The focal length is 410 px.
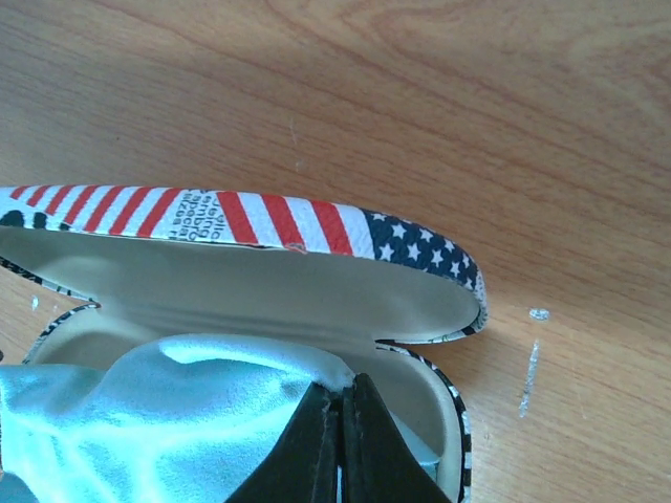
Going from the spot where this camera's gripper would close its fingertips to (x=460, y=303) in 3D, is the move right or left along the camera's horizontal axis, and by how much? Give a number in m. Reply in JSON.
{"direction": "right", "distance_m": 0.027}

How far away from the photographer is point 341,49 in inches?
4.43

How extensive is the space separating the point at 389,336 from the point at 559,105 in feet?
0.24

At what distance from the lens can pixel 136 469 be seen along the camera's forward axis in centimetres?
10.9

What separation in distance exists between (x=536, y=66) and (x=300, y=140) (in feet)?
0.21

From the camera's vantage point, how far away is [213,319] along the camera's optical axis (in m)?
0.14

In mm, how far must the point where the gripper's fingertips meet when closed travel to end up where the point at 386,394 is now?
25

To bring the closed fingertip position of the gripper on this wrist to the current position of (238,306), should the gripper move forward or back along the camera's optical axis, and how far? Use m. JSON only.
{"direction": "forward", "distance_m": 0.035}

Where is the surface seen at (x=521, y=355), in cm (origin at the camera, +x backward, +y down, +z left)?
(-11.3, 2.9, -5.1)

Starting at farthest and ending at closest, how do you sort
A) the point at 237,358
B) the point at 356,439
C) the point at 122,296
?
1. the point at 122,296
2. the point at 237,358
3. the point at 356,439

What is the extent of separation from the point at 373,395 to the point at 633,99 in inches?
3.44

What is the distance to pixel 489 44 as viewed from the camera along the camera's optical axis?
100mm

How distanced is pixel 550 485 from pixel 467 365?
0.139 feet

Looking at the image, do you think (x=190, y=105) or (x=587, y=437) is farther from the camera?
(x=190, y=105)

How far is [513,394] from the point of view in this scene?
0.379 ft

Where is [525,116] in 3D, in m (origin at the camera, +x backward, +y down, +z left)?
(-0.100, -0.033, -0.047)

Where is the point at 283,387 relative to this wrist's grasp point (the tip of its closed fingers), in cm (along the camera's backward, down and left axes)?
(0.0, 0.0, 1.4)

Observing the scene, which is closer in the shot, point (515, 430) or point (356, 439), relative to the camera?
point (356, 439)

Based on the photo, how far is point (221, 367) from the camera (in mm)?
101

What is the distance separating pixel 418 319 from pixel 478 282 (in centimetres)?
3.3

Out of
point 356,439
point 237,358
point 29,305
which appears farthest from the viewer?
point 29,305

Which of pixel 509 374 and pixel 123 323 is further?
pixel 123 323

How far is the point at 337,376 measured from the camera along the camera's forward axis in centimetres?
8.9

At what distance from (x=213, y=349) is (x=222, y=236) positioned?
0.113 ft

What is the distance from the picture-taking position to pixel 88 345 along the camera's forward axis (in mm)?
162

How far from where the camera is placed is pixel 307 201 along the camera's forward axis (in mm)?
76

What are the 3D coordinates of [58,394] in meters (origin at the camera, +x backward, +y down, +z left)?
(-0.111, 0.040, 0.076)
